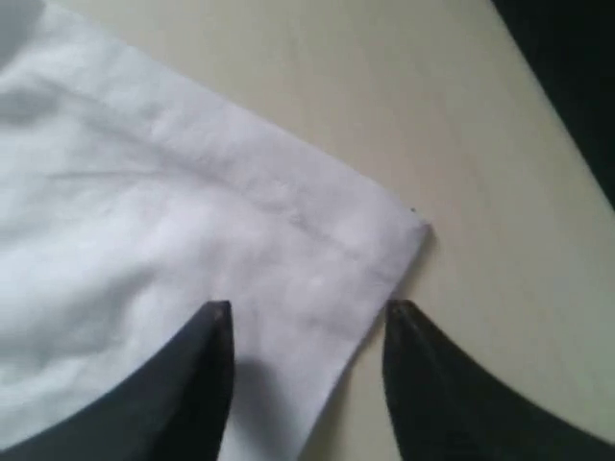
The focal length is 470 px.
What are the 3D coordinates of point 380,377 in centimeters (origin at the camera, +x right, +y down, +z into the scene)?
(2.1, 4.9, 13.7)

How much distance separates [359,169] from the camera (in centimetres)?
14.3

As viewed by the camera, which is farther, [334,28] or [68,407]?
[334,28]

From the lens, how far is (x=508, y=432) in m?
0.07

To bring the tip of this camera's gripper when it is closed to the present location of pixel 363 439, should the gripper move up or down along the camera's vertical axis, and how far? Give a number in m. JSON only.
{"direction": "down", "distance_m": 0.034}

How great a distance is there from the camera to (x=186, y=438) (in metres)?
0.08

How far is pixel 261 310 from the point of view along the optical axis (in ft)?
0.44

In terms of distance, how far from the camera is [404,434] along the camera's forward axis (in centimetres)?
9.9

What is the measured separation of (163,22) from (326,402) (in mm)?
122

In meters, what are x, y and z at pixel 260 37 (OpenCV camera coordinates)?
(-0.014, -0.053, 0.147)

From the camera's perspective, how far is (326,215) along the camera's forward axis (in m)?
0.14

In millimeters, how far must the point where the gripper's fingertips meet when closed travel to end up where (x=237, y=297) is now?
26

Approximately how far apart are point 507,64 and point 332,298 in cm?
9.0

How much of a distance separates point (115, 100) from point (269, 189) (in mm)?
53

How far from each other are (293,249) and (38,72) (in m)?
0.09

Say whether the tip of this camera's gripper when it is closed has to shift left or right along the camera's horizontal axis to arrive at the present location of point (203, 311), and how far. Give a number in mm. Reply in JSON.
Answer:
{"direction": "left", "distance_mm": 25}

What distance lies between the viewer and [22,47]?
0.14 m

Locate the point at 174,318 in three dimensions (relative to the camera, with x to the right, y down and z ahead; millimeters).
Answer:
(-36, 30, 131)

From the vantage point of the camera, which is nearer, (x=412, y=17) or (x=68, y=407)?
(x=68, y=407)

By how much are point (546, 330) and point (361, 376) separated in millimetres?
55

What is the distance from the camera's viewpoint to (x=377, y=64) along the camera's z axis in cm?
14.7

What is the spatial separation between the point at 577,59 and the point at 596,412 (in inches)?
4.11

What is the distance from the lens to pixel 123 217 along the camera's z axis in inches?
5.38

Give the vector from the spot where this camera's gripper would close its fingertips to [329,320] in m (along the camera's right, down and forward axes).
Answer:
(0.005, 0.000, 0.017)
